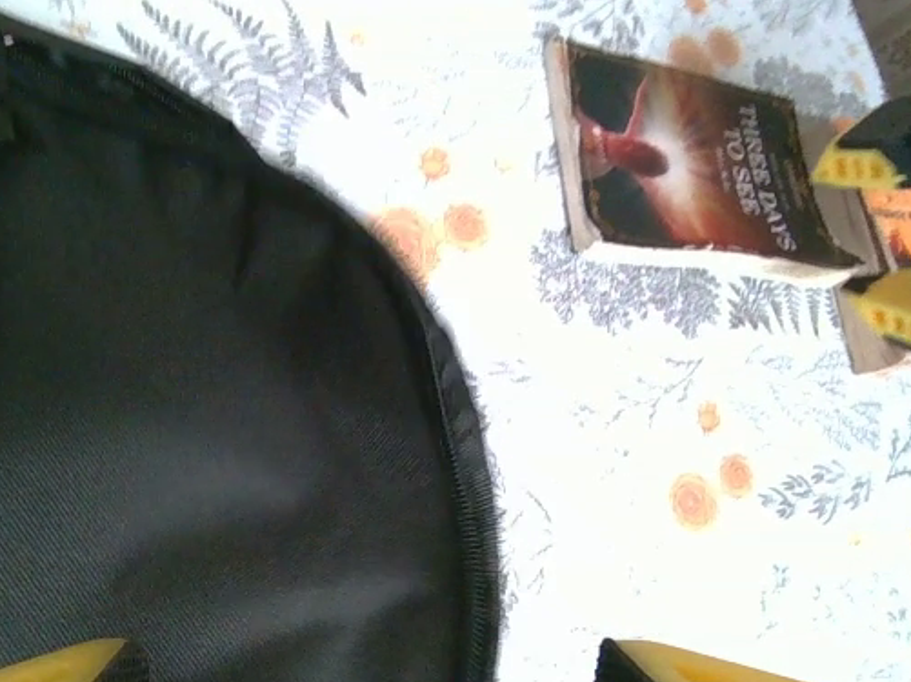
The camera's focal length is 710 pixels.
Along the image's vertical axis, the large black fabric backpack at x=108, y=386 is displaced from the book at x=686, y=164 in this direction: down.
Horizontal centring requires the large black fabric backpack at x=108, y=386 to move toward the right.
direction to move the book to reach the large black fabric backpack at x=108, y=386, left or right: left
